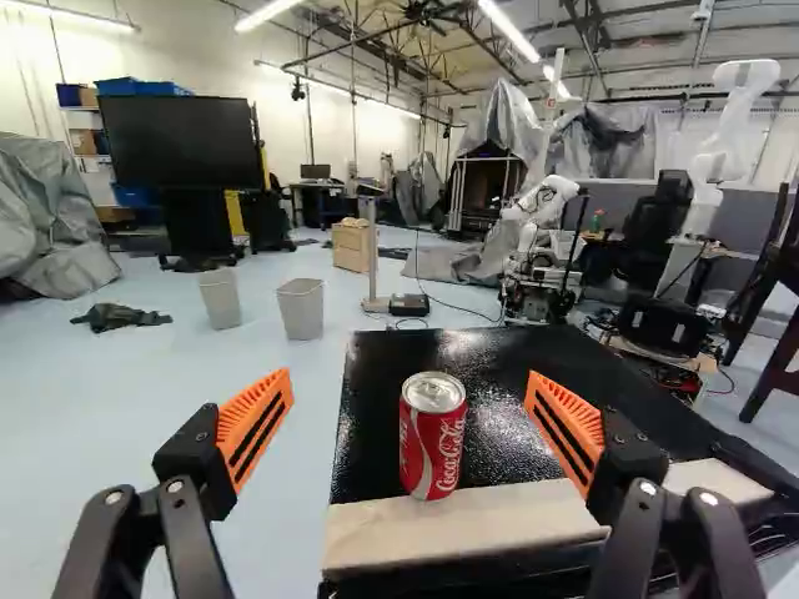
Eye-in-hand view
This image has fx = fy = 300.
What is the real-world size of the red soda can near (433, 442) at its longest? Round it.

12 centimeters.

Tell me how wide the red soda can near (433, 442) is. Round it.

6 centimeters.

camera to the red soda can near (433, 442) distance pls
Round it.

25 centimeters.

